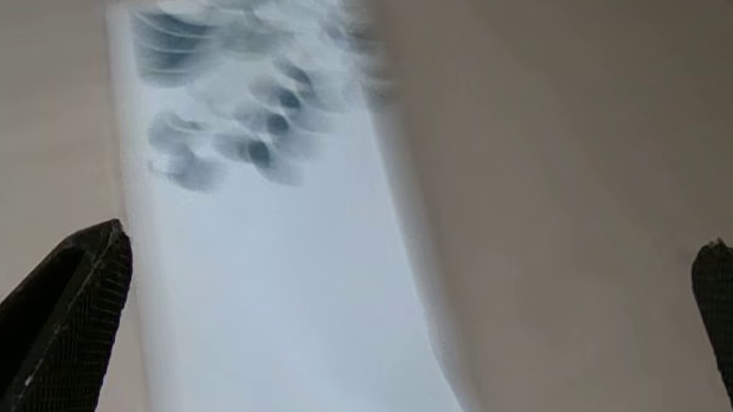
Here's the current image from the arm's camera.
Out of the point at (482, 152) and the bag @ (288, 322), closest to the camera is the bag @ (288, 322).
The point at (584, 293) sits 28.2 centimetres from the camera.
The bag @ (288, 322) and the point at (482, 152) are 10.9 centimetres apart.
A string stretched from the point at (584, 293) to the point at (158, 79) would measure 19.2 centimetres.
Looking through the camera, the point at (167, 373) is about 25.4 centimetres away.
